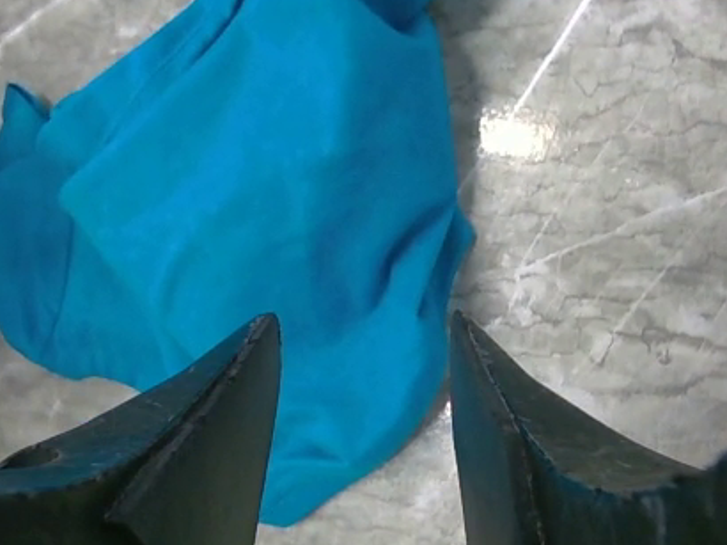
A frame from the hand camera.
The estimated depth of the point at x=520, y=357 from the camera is 25.3 centimeters.
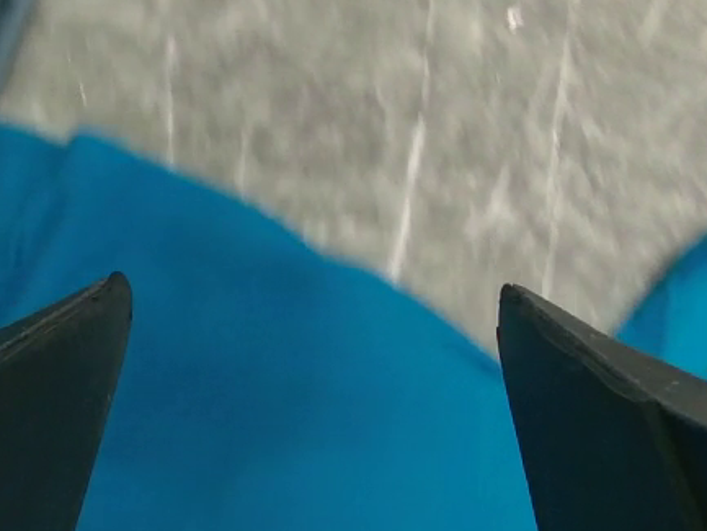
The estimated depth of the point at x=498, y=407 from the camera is 37.1 centimeters.
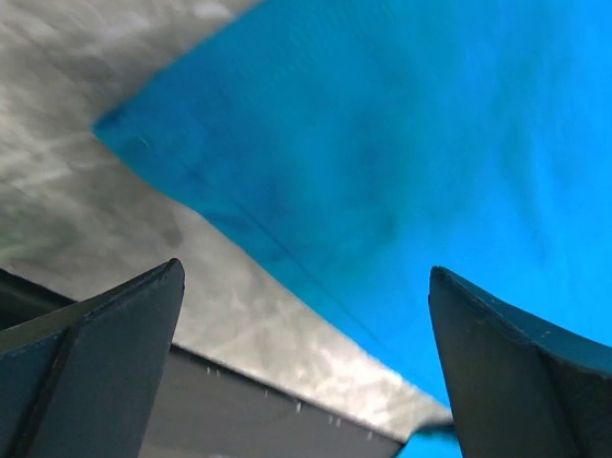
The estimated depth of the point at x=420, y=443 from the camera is 38.0 centimeters.
